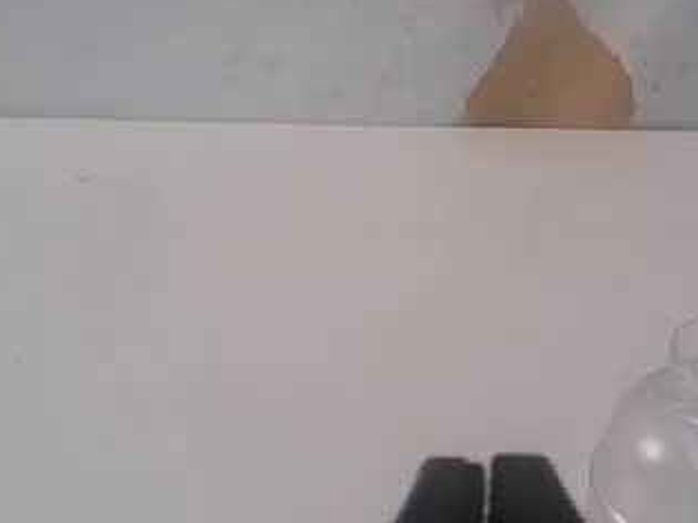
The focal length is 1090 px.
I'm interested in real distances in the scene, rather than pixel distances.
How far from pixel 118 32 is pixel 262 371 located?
33.4cm

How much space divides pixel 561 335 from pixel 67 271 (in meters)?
0.260

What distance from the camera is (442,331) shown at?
523 millimetres

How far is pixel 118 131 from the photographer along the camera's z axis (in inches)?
29.98

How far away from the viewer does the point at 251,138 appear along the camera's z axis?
0.743 m

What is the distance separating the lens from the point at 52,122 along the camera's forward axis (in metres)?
0.778

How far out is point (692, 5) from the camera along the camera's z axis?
27.05 inches

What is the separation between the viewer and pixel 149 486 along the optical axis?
1.430 ft

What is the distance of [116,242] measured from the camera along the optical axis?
0.617 metres

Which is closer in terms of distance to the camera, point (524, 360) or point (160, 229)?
point (524, 360)

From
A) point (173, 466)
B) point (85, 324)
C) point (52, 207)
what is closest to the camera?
point (173, 466)

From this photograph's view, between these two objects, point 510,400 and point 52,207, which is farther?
point 52,207

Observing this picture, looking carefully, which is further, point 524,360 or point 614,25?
point 614,25

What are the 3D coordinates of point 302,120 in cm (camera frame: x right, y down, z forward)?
(-3.2, -9.8, 76.0)

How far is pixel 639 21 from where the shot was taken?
0.697m

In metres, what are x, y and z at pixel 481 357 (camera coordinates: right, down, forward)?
(0.061, 0.045, 0.501)

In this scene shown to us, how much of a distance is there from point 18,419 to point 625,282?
0.968 feet

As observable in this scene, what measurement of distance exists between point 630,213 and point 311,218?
0.612ft

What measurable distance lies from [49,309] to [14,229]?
9.6 centimetres

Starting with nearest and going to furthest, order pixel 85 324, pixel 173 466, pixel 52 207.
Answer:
pixel 173 466
pixel 85 324
pixel 52 207

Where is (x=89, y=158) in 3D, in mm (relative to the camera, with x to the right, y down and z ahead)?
(-164, -66, 721)

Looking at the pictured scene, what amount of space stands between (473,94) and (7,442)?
15.63 inches

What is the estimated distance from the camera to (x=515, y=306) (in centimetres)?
53.8
